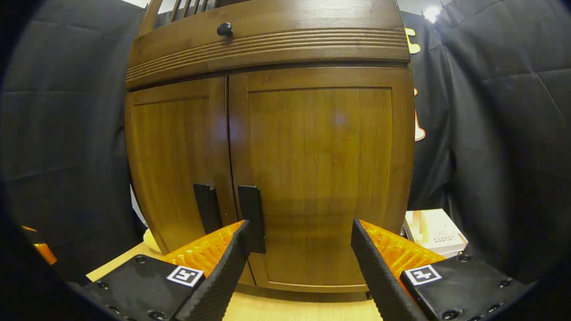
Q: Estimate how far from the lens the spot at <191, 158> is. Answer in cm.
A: 33.7 cm
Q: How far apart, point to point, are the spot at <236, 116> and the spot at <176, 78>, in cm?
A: 15.3 cm
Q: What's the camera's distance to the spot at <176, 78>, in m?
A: 0.305 m
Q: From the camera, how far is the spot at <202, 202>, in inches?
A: 12.8 in
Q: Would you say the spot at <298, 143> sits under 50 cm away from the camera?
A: Yes
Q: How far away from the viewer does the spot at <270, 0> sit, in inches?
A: 9.3 in
